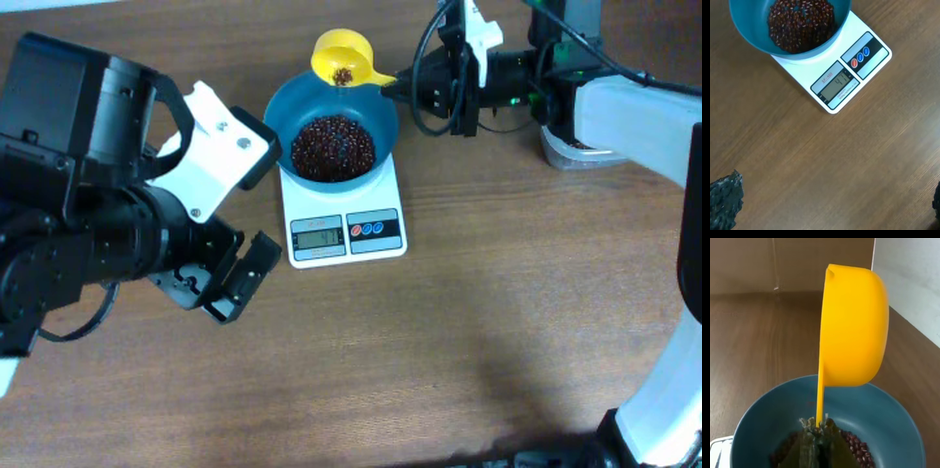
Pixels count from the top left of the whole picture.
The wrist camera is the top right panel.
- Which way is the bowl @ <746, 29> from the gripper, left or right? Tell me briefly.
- Left, that's it.
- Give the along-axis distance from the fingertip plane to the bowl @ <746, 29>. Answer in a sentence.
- The bowl @ <746, 29> is 9.7 inches ahead.
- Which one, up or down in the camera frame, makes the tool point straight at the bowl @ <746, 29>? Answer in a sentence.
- It's up.
